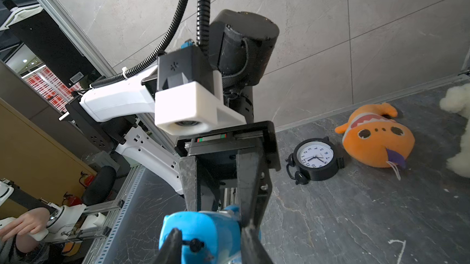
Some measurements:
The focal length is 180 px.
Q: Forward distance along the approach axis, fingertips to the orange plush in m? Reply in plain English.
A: Counting only the direction the gripper points, the orange plush is ahead of the jaw tips by 0.268 m.
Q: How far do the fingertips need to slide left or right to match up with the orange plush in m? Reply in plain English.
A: Seen from the wrist camera, the orange plush is offset from the fingertips by 0.337 m to the right.
